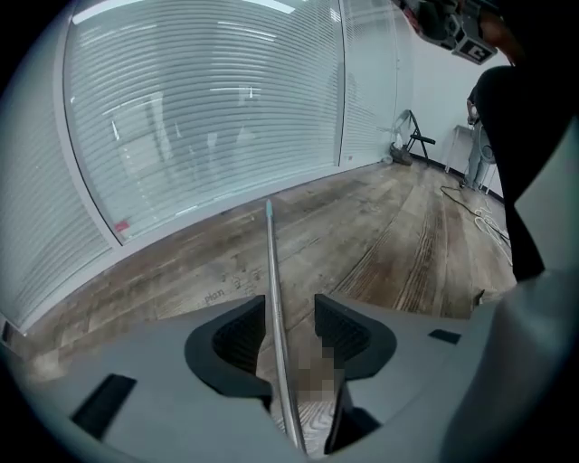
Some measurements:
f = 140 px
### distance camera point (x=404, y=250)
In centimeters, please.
Point (x=404, y=250) appears at a camera distance of 29 centimeters.

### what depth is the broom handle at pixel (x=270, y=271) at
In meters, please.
Measured from the camera, the broom handle at pixel (x=270, y=271) is 0.26 meters away.

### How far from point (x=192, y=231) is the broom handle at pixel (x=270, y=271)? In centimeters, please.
The 3D distance between the broom handle at pixel (x=270, y=271) and point (x=192, y=231) comes to 30 centimeters.

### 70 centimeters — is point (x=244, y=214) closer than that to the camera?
yes

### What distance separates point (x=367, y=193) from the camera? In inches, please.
Point (x=367, y=193) sits 21 inches from the camera.

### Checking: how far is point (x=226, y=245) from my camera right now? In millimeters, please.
Point (x=226, y=245) has a depth from the camera of 326 millimeters.

